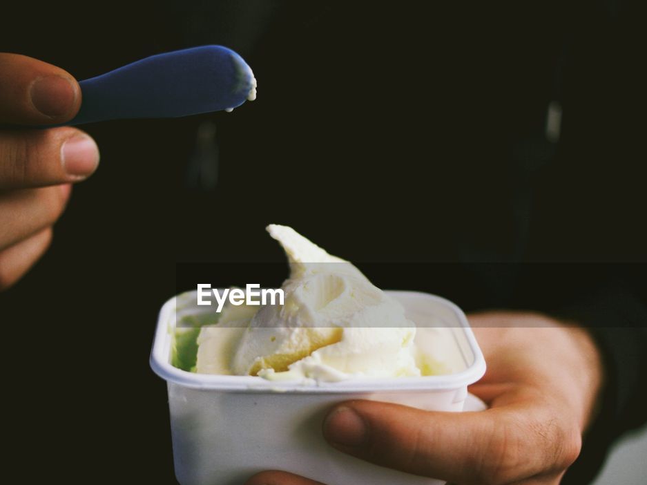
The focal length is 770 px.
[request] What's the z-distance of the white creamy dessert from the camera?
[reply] 26.0 cm
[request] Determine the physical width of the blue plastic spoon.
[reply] 2.1 cm
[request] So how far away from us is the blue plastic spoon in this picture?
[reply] 25.2 cm
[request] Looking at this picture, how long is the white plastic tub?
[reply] 10.4 cm
